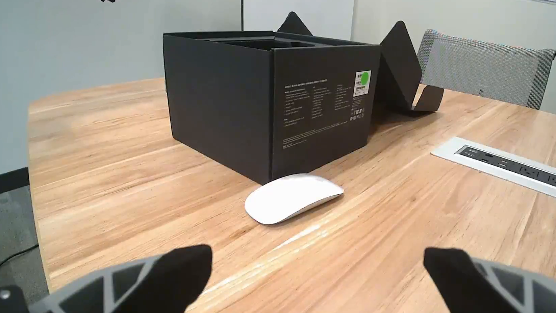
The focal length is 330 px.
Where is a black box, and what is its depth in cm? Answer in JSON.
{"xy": [274, 105], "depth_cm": 33.3}
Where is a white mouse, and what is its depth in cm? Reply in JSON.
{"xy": [277, 201], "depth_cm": 32.6}
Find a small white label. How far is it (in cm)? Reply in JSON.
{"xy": [361, 80], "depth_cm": 44.5}
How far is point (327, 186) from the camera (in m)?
0.36
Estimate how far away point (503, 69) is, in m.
1.00
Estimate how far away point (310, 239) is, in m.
0.30
